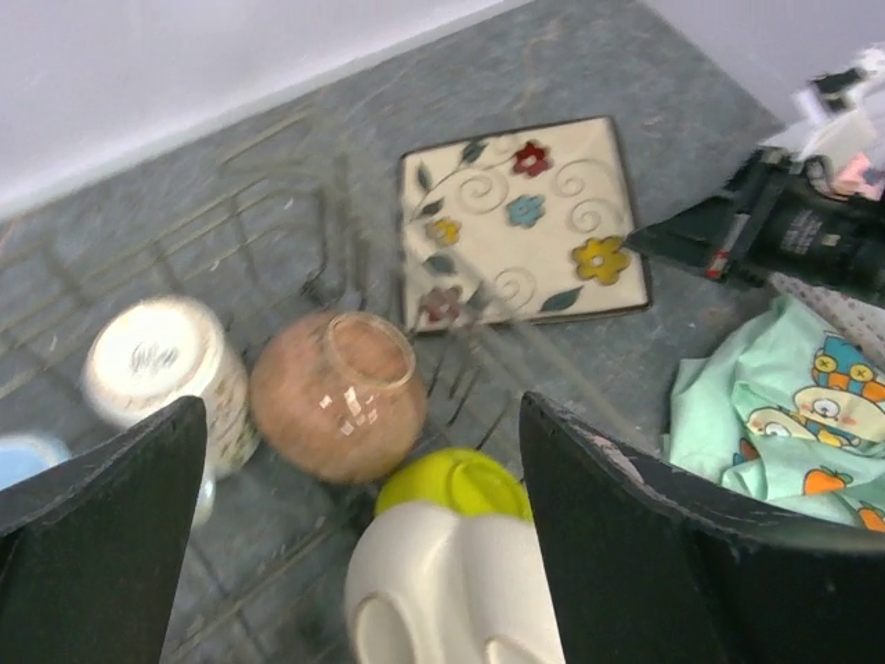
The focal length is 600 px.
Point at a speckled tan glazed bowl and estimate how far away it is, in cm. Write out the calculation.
Position in the image: (336, 388)
Endpoints: (250, 397), (425, 397)
Size in pixels = 425 - 250 = 175 px
Real size: about 11.7 cm
Depth = focal length * real size / size in pixels = 600 * 11.7 / 175 = 40.1 cm
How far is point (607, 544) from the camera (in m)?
0.095
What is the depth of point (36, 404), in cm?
50.4
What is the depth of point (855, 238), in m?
0.382
